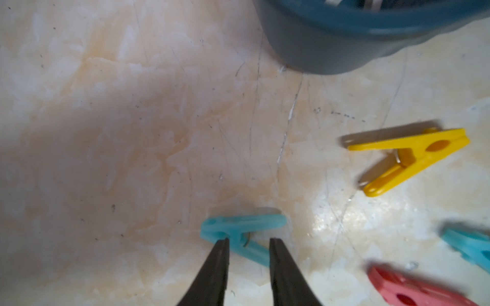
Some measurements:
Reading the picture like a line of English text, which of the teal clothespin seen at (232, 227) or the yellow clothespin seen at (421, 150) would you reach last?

the yellow clothespin

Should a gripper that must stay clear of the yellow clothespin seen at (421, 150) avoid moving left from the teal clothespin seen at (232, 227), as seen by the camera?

no

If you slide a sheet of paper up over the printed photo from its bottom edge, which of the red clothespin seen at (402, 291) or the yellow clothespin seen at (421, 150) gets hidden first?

the red clothespin

